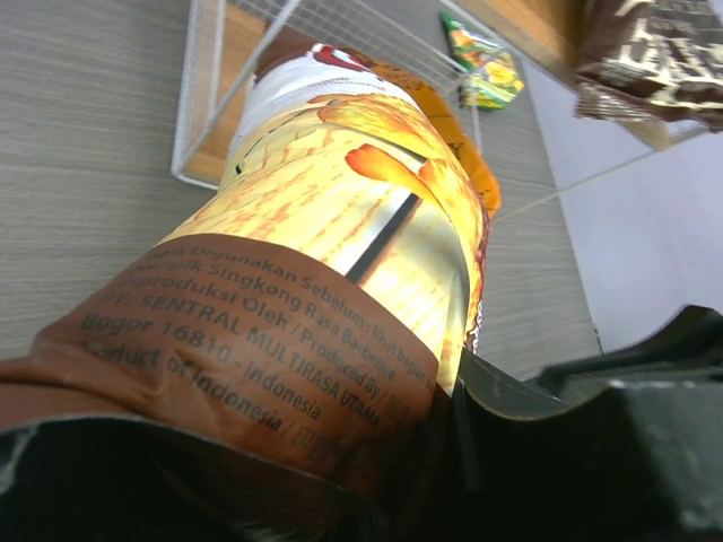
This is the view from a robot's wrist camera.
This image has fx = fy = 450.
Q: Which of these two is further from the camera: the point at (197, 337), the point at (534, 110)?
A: point at (534, 110)
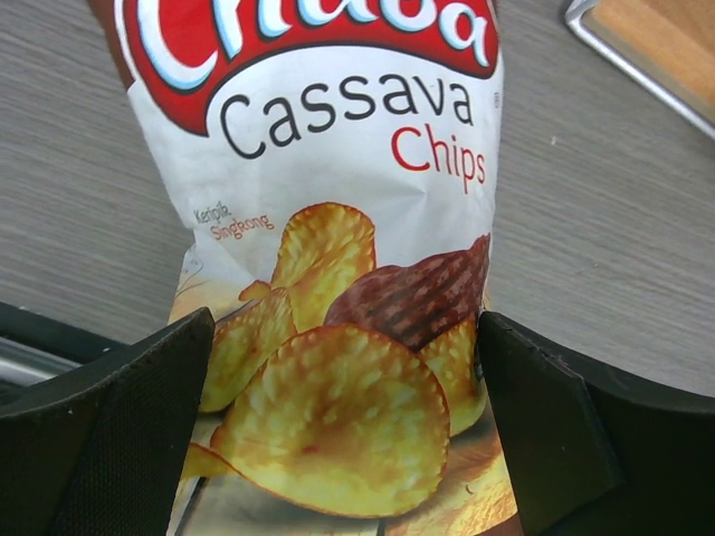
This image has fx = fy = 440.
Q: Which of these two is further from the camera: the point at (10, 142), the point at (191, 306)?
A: point at (10, 142)
